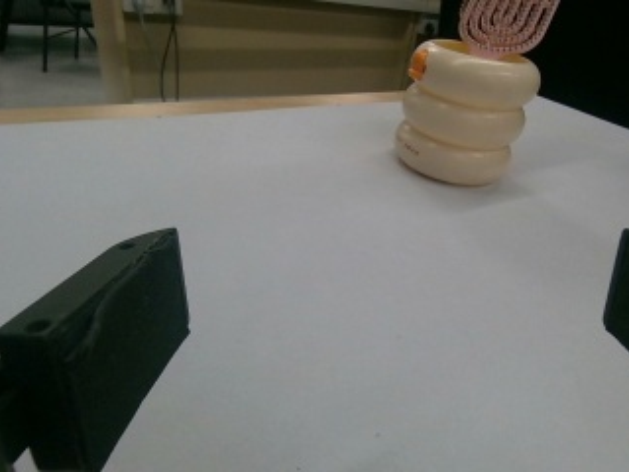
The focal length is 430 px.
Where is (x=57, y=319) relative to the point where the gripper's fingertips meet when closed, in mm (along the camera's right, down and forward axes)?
(-53, 9, -51)

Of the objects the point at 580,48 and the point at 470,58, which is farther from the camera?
the point at 580,48

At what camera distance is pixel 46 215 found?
259 millimetres

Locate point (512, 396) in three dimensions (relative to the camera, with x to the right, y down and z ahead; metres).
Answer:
(0.086, 0.070, 0.179)

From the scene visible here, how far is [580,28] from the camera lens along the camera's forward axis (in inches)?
28.41

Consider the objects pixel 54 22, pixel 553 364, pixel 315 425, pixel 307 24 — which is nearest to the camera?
pixel 315 425

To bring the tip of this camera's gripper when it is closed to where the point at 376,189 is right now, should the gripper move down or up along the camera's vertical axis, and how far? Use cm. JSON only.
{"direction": "up", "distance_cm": 3.8}

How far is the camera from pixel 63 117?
0.416 m

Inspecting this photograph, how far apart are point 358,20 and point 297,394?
170.1 centimetres

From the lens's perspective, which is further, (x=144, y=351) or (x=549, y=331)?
(x=549, y=331)

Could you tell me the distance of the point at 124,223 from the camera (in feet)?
0.851

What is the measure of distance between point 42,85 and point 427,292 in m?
2.866

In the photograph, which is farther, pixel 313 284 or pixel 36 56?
pixel 36 56

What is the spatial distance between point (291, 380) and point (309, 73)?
5.365 feet

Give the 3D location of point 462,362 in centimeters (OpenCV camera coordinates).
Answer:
(6.9, 5.9, 19.3)

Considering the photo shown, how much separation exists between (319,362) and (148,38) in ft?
4.912

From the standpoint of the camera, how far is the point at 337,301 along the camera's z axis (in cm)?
22.0

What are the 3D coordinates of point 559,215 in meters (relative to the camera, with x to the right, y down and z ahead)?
(0.197, -0.017, 0.327)

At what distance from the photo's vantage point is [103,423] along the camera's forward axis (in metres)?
0.066

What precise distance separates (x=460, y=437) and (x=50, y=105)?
2.616 meters

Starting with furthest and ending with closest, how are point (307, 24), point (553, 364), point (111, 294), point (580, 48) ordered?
point (307, 24)
point (580, 48)
point (553, 364)
point (111, 294)

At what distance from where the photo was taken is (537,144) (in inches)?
18.31

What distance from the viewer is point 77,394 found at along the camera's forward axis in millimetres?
61

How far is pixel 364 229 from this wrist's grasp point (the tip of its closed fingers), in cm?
17.0

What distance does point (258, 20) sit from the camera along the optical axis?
1.485 meters

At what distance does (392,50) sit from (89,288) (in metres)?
1.879

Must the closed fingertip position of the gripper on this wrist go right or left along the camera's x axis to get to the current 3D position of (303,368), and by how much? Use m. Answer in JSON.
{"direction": "left", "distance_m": 0.024}
